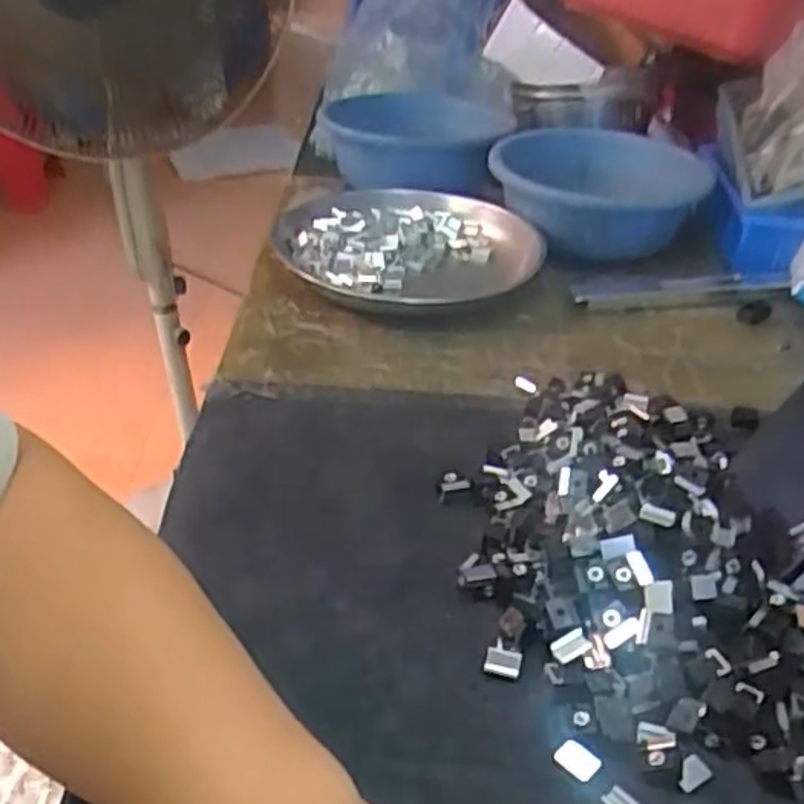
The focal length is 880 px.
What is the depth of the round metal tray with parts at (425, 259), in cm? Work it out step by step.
Edge pixels: (273, 251), (546, 251)
Actual size ≈ 23.5 cm
Size in pixels = 546 - 273 = 273 px
Depth = focal length * actual size / size in pixels = 880 * 23.5 / 273 = 75.8 cm
